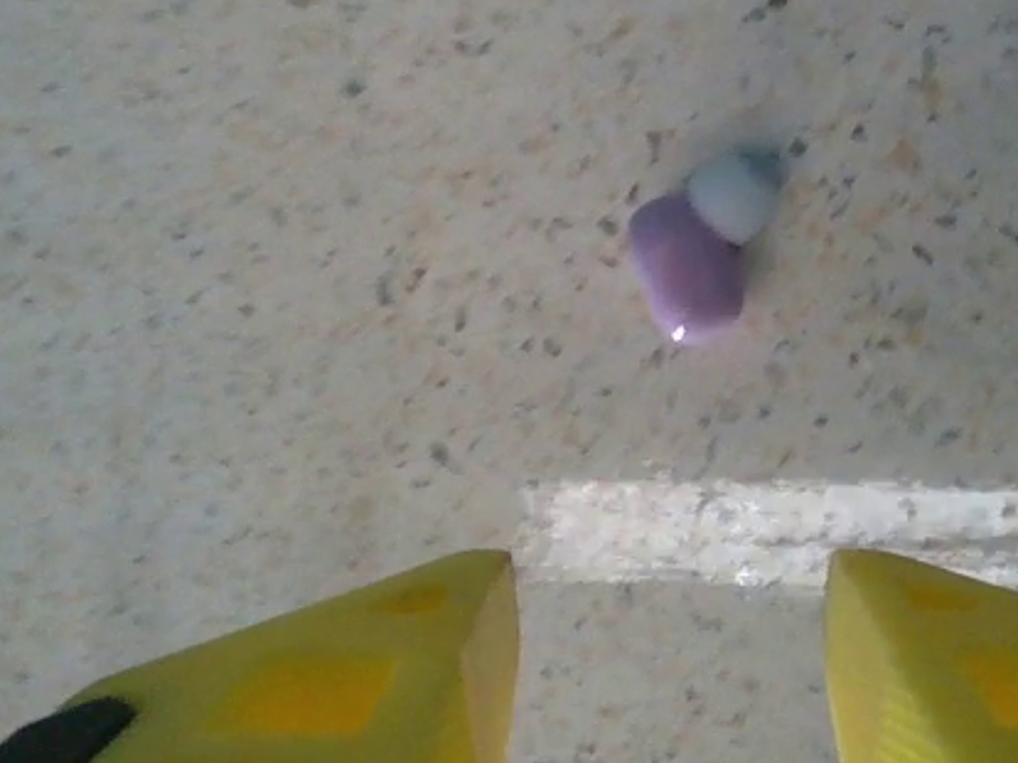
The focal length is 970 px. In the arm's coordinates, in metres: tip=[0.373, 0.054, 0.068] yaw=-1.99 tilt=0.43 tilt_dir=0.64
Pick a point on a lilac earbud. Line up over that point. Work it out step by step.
Lilac earbud: at (687, 232)
Where the gripper would land: (809, 381)
Offset right in the image ≈ -0.015 m
Offset up in the image ≈ 0.025 m
Image right, in the arm's axes = (cos(yaw), sin(yaw)) = (cos(-1.99), sin(-1.99)) = (-0.407, -0.913)
Image up, in the arm's axes = (-sin(yaw), cos(yaw)) = (0.913, -0.407)
Move = offset right · image right + offset up · image up = -0.015 · (-0.407, -0.913) + 0.025 · (0.913, -0.407) = (0.029, 0.004) m
Target = tip + move = (0.373, 0.054) + (0.029, 0.004) = (0.402, 0.058) m
Distance to move = √(0.029² + 0.004²) = 0.029 m
Already lined up (within 0.02 m)? 0.029 ≥ 0.02, so no
